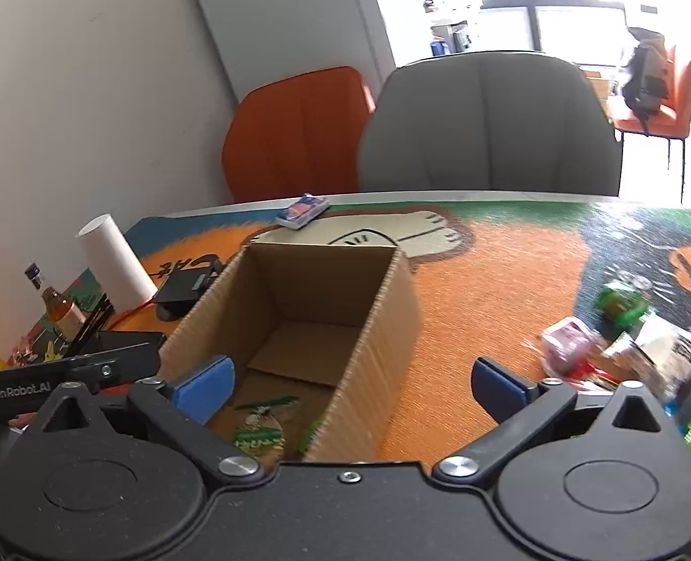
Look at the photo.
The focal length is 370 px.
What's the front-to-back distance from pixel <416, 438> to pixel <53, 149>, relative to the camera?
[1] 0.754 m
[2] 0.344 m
[2] 0.344 m
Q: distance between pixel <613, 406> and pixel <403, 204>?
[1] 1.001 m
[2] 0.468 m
[2] 0.468 m
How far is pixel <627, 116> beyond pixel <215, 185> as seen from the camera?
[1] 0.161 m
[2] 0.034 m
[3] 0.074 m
[1] 0.161 m
